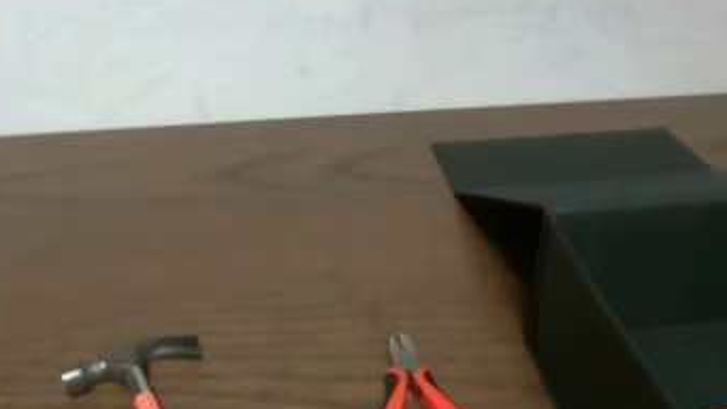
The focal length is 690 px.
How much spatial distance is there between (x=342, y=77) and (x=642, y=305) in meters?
0.33

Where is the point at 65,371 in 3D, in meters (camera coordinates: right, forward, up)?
(-0.152, 0.347, -0.085)

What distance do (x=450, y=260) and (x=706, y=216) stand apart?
14.8 centimetres

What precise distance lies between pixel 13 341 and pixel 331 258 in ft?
0.60

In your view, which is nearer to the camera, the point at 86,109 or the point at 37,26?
the point at 37,26

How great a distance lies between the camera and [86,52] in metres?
0.57

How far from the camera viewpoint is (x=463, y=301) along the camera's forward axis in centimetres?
39.1

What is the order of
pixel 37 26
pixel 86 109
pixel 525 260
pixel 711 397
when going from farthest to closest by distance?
pixel 86 109, pixel 37 26, pixel 525 260, pixel 711 397

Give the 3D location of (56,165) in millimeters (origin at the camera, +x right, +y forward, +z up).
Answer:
(-244, 547, 31)

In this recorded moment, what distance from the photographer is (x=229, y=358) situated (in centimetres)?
35.4

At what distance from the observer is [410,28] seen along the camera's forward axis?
58.3 cm

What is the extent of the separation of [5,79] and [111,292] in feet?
0.90

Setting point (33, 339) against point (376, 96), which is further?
point (376, 96)

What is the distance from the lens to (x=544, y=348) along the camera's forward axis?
1.096 ft

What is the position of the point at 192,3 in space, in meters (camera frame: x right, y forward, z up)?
(-0.136, 0.556, 0.160)

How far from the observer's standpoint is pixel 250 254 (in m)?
0.43

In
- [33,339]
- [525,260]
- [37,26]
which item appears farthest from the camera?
[37,26]

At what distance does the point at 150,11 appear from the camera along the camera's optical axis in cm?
55.7

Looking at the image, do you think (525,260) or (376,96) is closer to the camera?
(525,260)

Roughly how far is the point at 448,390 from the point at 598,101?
1.280ft

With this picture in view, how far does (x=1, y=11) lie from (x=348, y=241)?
343mm

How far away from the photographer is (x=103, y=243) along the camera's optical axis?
1.472 feet

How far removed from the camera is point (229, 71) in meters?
0.59
